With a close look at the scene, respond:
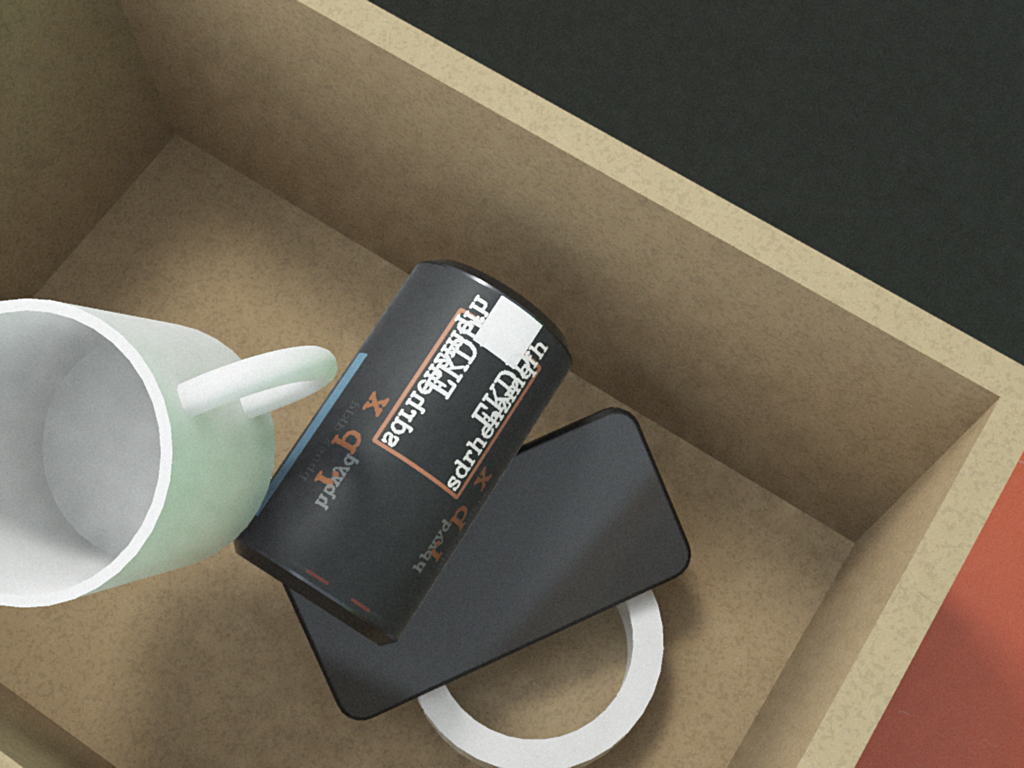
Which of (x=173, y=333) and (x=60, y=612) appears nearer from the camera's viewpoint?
(x=173, y=333)

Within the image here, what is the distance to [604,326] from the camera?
500mm

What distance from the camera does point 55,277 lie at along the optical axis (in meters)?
0.57

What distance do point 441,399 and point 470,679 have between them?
14.3 centimetres

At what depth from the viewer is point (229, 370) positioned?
0.35m

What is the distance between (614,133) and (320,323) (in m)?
0.69

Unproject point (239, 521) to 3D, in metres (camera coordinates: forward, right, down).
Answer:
(0.412, -0.087, 0.044)

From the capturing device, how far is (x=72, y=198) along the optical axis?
557 mm

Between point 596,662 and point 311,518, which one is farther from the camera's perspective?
point 596,662

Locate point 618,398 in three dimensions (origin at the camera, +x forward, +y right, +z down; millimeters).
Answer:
(553, 45, 6)

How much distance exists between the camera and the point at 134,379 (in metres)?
0.43

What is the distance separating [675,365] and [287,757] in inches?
8.34

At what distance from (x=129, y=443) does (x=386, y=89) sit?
0.482 ft

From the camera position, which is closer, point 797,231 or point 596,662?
point 596,662

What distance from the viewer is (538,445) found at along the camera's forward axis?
1.575 feet

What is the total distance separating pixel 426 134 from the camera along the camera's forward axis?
45.3 cm

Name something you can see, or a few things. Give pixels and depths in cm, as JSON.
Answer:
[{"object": "mug", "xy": [111, 445], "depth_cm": 42.7}, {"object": "can", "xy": [407, 447], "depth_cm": 41.8}]

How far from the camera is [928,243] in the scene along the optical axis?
3.534 feet
